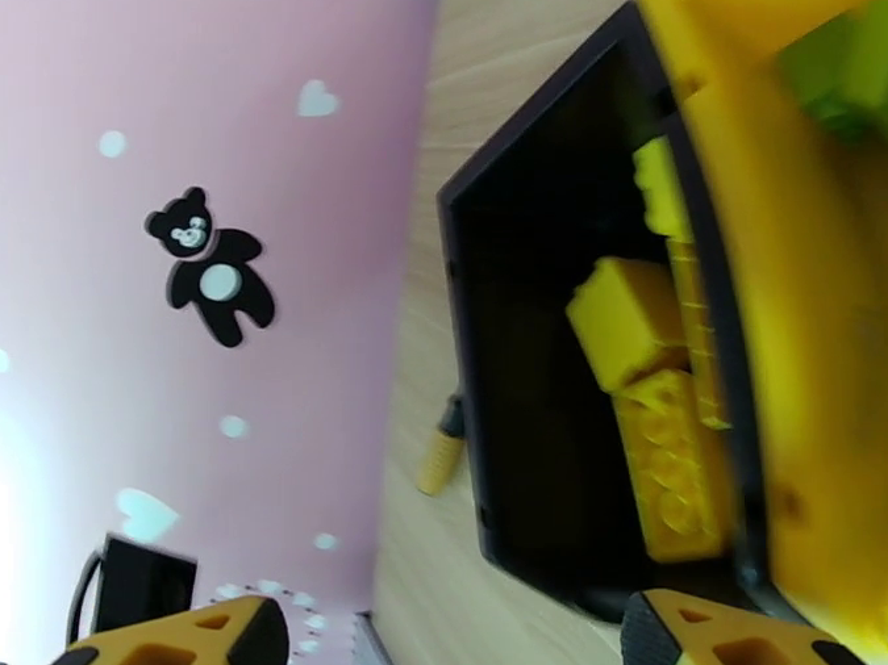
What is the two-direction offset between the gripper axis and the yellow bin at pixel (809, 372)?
65mm right, 42mm up.
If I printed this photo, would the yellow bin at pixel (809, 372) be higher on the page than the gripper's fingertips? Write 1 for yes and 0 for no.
1.
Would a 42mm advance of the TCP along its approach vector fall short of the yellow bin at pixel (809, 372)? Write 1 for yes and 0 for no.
0
